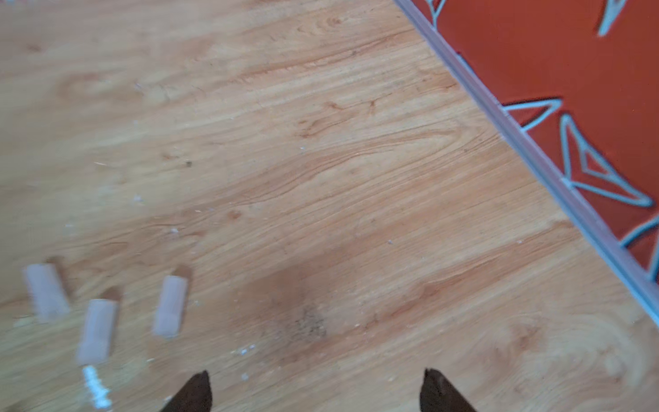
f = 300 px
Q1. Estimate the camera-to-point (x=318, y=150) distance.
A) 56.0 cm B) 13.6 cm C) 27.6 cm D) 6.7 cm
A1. C

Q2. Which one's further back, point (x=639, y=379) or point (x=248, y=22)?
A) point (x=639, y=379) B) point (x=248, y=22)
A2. B

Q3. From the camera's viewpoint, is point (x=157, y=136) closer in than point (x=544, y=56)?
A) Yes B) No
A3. A

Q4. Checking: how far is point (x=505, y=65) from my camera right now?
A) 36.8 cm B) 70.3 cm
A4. A

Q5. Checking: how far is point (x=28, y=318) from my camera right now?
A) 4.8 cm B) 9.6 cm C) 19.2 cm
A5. C

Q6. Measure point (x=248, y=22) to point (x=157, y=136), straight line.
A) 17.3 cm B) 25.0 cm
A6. A

